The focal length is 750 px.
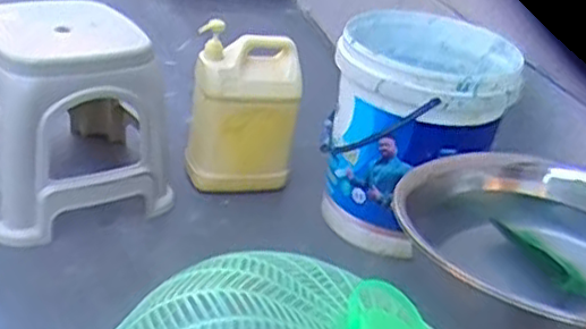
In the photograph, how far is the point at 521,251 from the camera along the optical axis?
3.225 feet

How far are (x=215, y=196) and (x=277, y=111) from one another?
7.73 inches

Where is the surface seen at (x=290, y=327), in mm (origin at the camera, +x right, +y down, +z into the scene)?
(-1, 73, 337)

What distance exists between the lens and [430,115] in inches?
45.16

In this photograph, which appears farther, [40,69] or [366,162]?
[366,162]

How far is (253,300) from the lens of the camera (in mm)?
344

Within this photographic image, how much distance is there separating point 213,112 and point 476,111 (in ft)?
1.444

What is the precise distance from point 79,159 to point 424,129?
71.7cm

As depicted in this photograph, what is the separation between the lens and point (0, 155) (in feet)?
3.762

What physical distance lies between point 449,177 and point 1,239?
69.0 centimetres

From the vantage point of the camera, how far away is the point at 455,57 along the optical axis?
138.1cm

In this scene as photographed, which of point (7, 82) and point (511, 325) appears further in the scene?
point (7, 82)

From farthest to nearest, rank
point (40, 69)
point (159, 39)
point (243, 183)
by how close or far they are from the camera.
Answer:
point (159, 39) > point (243, 183) > point (40, 69)

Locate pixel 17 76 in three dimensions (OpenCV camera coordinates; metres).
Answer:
(-0.412, -0.131, 1.122)

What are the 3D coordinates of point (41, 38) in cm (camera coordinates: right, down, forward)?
(-39.3, -19.8, 117.3)

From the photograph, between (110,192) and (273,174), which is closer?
(110,192)

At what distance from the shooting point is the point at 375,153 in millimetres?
1216

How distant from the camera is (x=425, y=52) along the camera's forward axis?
1.380m

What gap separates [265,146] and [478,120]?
388 mm

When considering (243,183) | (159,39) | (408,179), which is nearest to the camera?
(408,179)

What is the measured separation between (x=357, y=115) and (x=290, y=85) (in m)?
0.164

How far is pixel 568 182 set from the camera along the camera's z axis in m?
0.988

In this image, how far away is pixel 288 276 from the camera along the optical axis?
1.254ft
